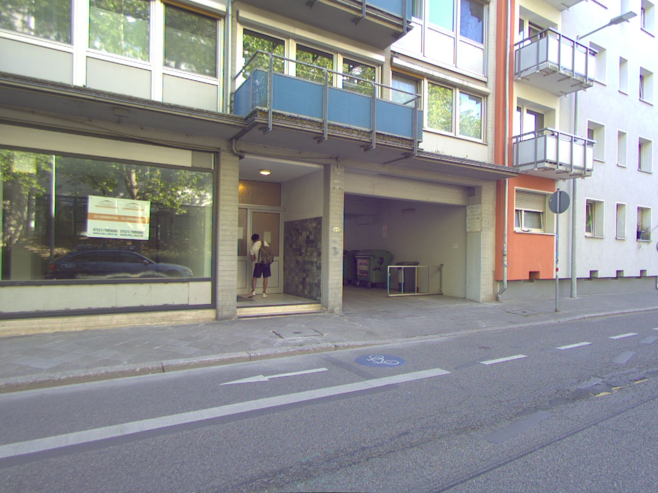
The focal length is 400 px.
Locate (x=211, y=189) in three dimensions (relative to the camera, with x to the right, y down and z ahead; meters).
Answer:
(-2.37, -1.11, 8.17)

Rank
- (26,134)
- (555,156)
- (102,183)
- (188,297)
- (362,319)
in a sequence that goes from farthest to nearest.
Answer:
(102,183) > (555,156) > (362,319) > (188,297) > (26,134)

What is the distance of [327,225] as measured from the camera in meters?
9.42

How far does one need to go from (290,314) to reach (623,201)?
49.0ft

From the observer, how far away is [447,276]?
526 inches

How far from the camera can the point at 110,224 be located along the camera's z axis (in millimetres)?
7297

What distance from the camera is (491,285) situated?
12.4 metres

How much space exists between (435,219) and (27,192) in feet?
39.7

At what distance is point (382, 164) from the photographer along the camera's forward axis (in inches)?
403

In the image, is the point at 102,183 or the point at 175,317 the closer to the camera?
the point at 175,317

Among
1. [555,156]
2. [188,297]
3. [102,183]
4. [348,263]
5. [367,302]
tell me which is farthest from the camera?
[348,263]

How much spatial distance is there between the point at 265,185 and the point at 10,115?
19.9 ft

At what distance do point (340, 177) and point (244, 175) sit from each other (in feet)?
9.52

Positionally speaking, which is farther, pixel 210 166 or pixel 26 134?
pixel 210 166

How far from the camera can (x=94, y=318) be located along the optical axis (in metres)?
7.15

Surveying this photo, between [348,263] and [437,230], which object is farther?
[348,263]

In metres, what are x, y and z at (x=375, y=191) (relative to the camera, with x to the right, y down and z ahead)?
(1.24, -1.41, 10.81)

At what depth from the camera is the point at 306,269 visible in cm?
1012

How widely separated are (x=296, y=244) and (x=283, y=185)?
5.68 feet

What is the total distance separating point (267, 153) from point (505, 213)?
780cm

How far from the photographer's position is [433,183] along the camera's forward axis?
470 inches

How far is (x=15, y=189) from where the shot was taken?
10645 millimetres

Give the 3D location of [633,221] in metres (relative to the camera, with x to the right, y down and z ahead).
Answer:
(12.73, -1.01, 16.97)
